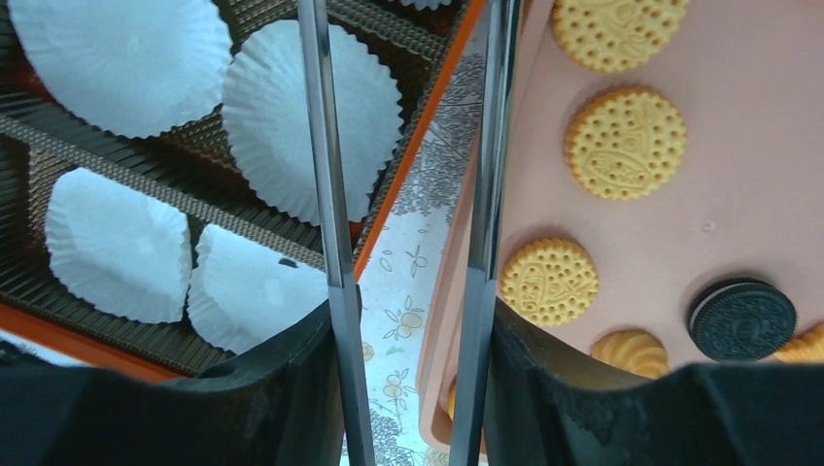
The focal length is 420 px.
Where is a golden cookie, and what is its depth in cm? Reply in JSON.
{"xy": [613, 33], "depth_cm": 16.0}
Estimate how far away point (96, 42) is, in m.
0.201
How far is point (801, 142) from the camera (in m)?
0.180
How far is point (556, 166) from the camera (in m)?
0.194
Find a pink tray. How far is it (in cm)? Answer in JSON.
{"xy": [731, 222], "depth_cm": 19.8}
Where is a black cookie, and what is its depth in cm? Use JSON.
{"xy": [742, 313], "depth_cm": 20.4}
